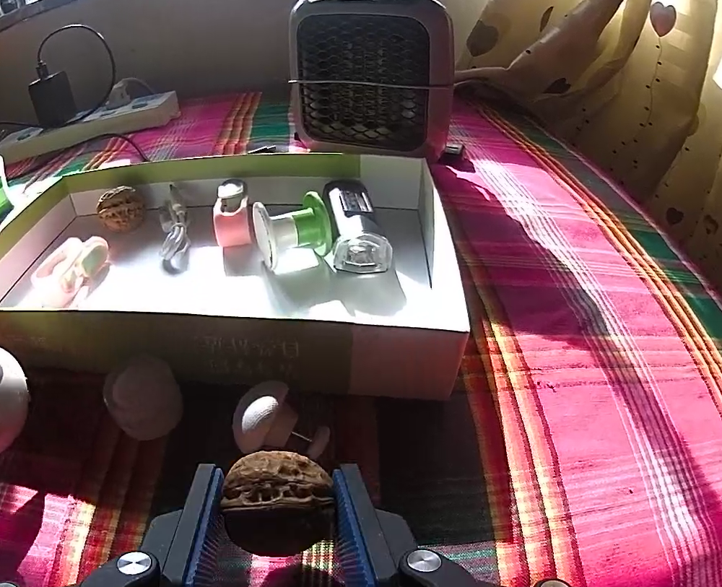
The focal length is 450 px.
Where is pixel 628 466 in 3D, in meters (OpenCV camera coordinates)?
(0.107, 0.059, 0.140)

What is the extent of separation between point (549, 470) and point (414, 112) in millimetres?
236

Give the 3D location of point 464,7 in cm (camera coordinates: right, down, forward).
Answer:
(16.6, -40.7, 52.6)

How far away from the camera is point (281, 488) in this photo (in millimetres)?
97

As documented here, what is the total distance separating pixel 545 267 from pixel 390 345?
137 millimetres

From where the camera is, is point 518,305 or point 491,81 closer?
point 518,305

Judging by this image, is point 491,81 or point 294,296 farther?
point 491,81

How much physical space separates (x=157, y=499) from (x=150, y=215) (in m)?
0.20

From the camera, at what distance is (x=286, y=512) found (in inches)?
3.68

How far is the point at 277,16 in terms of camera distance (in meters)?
0.52

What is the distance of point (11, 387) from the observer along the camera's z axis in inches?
4.56

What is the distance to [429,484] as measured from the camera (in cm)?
13.4

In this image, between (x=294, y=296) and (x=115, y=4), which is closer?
(x=294, y=296)

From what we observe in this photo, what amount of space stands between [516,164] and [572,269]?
0.503 ft

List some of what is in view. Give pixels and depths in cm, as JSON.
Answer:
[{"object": "walnut", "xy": [276, 510], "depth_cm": 9.3}]

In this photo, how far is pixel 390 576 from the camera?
69mm

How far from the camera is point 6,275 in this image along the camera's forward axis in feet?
0.64

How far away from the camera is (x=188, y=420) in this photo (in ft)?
0.48
